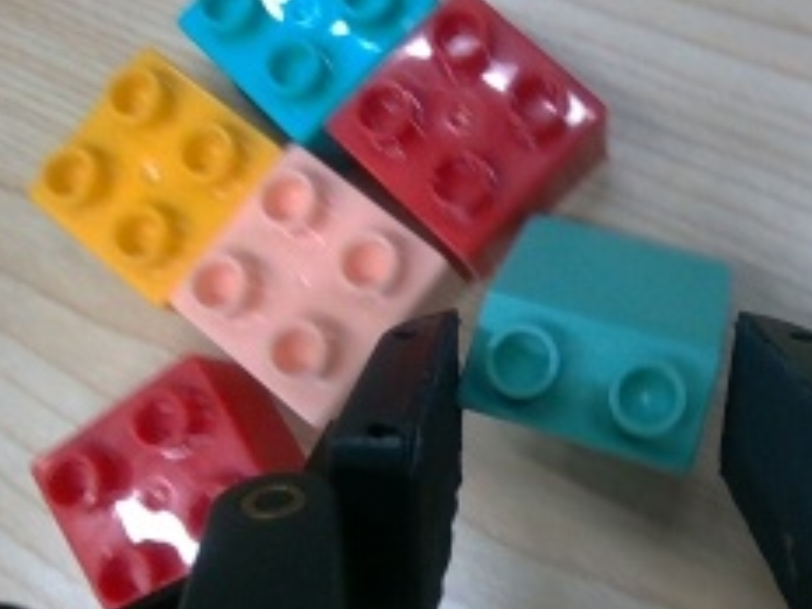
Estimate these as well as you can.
Distance (the blue block located at (596, 348), the yellow brick located at (141, 187)) - 8.0cm
nearer item, the yellow brick vs the blue block located at (596, 348) - the blue block
breadth of the blue block located at (596, 348) - 2.7cm
